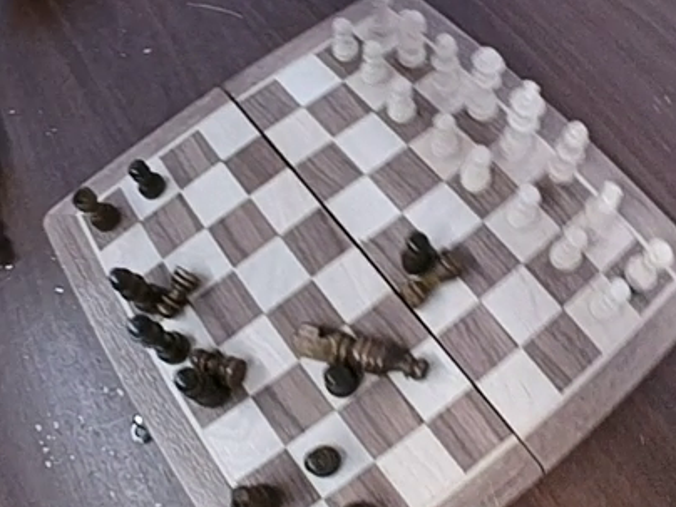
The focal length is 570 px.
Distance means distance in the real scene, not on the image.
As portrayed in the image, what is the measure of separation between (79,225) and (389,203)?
185 millimetres

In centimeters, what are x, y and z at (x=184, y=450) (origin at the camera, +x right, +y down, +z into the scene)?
(-7.5, 9.8, 26.4)

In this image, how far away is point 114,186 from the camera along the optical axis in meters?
0.327

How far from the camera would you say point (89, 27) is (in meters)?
0.427

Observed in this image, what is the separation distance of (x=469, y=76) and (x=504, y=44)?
6.4cm

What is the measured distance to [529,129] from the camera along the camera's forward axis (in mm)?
272

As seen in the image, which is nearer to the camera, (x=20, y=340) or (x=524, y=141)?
(x=524, y=141)

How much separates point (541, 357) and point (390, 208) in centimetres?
10.9

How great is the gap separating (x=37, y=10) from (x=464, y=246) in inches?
17.55

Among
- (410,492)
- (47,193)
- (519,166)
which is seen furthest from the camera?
(47,193)

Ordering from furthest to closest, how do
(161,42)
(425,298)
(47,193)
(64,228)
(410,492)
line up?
(161,42)
(47,193)
(64,228)
(425,298)
(410,492)

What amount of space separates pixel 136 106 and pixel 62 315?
0.517ft

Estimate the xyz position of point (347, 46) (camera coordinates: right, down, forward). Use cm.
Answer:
(0.6, -12.7, 33.2)

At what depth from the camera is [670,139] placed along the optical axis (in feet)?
1.053

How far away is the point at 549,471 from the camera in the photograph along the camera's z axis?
0.261 metres

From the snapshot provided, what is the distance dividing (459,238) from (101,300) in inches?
7.82

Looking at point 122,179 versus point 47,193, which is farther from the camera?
point 47,193

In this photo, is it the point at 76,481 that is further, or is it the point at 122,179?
the point at 122,179

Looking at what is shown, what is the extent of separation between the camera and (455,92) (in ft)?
1.053

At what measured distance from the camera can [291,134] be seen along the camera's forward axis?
32.4 cm

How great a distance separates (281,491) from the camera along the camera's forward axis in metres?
0.251

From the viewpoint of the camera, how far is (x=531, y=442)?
0.244 m

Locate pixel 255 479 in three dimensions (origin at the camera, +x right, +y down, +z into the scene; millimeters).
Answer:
(-39, 108, 255)
